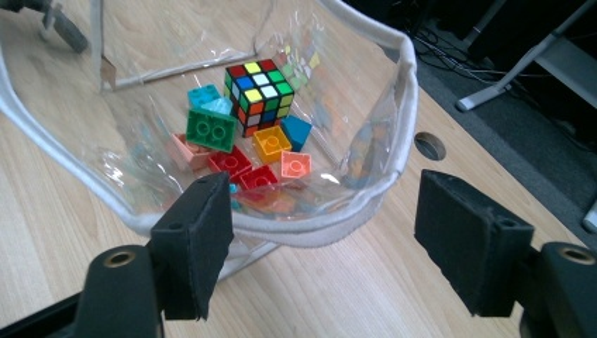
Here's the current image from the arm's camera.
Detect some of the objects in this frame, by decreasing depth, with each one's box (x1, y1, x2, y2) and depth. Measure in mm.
- orange toy block: [253, 125, 291, 165]; 336 mm
- blue toy block: [280, 115, 313, 152]; 335 mm
- teal toy block: [187, 84, 221, 108]; 335 mm
- blue toy block: [200, 97, 232, 115]; 325 mm
- red toy block: [280, 151, 311, 179]; 322 mm
- rubik's cube: [224, 59, 294, 137]; 311 mm
- red toy block: [239, 165, 277, 190]; 307 mm
- red toy block: [207, 145, 252, 183]; 306 mm
- teal toy block: [186, 107, 237, 154]; 294 mm
- red toy block: [172, 134, 211, 170]; 282 mm

